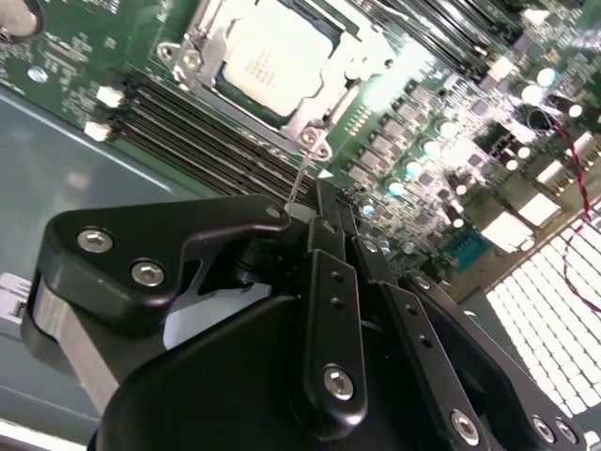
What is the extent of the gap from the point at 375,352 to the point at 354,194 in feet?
0.473

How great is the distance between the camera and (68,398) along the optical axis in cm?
10.7

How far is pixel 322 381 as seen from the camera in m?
0.062

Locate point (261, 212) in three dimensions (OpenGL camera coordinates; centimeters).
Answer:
(-1.1, 0.3, -10.7)

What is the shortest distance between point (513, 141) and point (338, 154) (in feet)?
0.296

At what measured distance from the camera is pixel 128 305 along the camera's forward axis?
0.214 feet

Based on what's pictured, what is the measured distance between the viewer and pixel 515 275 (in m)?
0.198

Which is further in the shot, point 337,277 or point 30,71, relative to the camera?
point 30,71

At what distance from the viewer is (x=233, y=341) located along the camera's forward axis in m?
0.071

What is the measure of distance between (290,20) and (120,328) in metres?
0.151

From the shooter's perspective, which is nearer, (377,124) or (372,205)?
(377,124)

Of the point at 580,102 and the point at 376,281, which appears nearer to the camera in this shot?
the point at 376,281

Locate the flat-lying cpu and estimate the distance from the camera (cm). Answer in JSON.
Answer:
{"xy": [273, 61], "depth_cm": 17.6}

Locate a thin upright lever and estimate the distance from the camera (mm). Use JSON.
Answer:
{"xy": [299, 183], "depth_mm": 215}

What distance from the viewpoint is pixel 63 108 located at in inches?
7.80

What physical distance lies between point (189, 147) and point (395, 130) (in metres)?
0.112

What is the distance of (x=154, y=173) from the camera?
0.699ft

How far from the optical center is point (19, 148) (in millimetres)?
172

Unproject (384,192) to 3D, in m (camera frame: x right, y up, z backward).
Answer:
(0.050, 0.018, -0.219)
